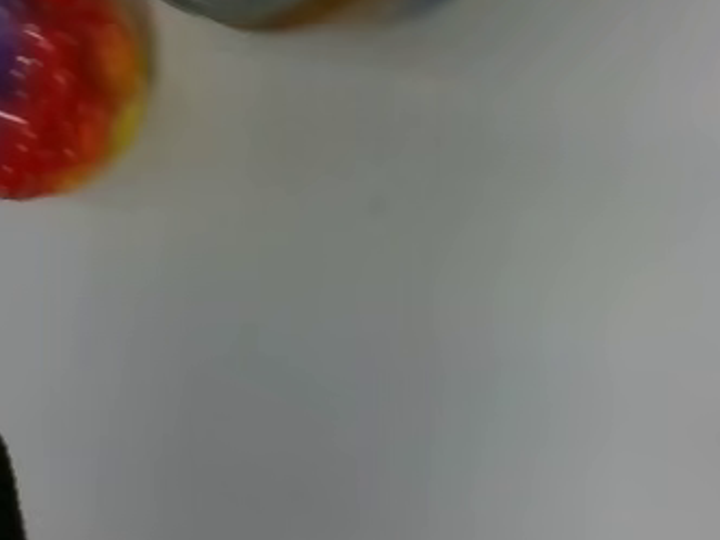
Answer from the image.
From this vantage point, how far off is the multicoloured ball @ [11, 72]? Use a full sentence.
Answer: The estimated depth of the multicoloured ball @ [11, 72] from the camera is 33.4 centimeters.
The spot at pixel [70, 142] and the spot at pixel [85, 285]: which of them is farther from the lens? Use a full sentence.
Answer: Of the spot at pixel [70, 142] and the spot at pixel [85, 285], the one farther from the camera is the spot at pixel [85, 285].
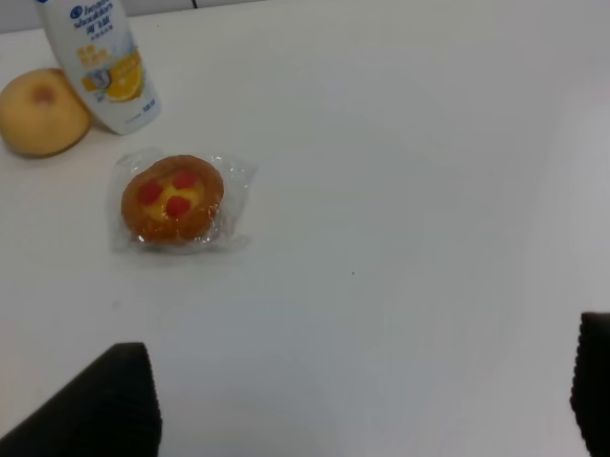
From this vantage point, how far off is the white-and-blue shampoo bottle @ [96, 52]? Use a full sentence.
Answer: The estimated depth of the white-and-blue shampoo bottle @ [96, 52] from the camera is 49.2 centimeters.
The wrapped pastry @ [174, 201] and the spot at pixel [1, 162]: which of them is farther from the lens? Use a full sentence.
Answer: Of the wrapped pastry @ [174, 201] and the spot at pixel [1, 162], the one farther from the camera is the spot at pixel [1, 162].
